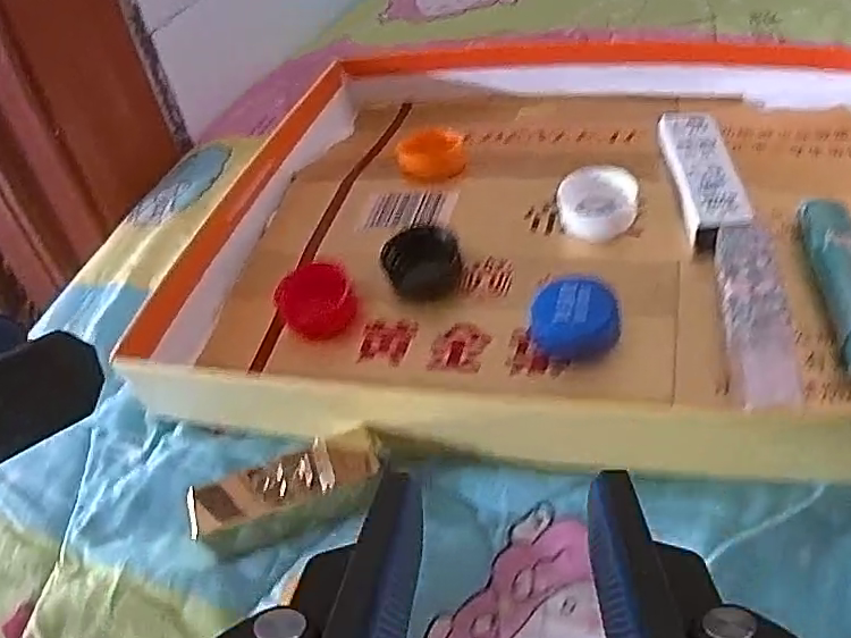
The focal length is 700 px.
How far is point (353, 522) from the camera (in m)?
0.198
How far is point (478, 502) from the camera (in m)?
0.198
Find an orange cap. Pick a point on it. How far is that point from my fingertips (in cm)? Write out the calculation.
Where the fingertips would meet: at (516, 504), depth ≈ 12.9 cm
Orange cap: at (432, 151), depth ≈ 31.1 cm
Forward = object depth - fingertip depth = 31.1 - 12.9 = 18.2 cm
Right of the fingertips ≈ -3.7 cm
Down from the fingertips ≈ -11.0 cm
Total distance = √(forward² + right² + down²) = √(18.2² + (-3.7)² + (-11.0)²) = 21.6 cm
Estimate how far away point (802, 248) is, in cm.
25.0
